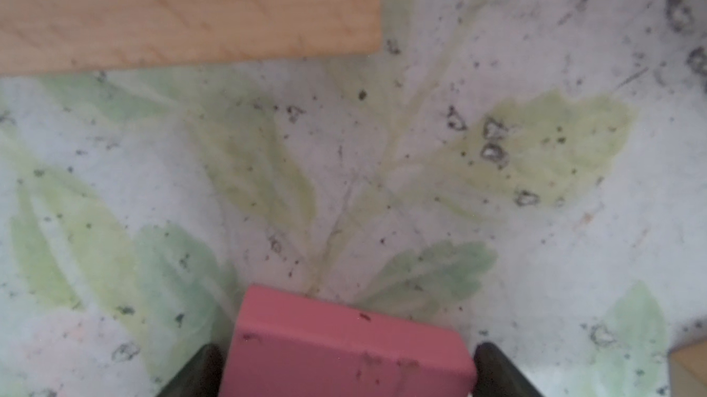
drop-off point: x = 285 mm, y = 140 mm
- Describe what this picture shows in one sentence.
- A pinkish-red block sits between two dark gripper fingers above a pale, leaf-patterned surface, with parts of light wooden pieces at the edges.
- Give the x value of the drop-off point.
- The x value of the drop-off point is 285 mm.
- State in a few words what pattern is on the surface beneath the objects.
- Faded green leaves and stems
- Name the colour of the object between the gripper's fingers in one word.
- Pink
